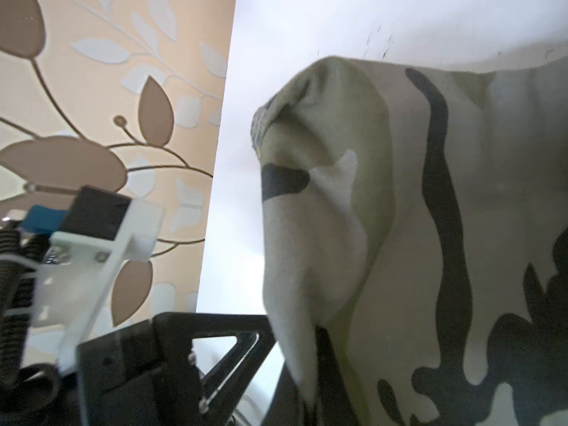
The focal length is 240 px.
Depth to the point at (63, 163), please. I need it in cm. From where the picture was taken, the point at (63, 163) is about 36.7 cm away.
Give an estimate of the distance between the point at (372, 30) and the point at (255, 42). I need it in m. Straight-line distance, the point at (372, 30) to the point at (255, 42): 0.222 m.
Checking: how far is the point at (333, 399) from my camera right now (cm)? The depth of the point at (333, 399) is 6.3 cm.
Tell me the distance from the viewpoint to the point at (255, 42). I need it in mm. In this image, the depth of the point at (255, 42) is roughly 395 mm.
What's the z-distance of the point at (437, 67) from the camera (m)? Seen from the camera, the point at (437, 67) lies at a depth of 0.192 m.
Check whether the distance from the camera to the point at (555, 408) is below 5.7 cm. No
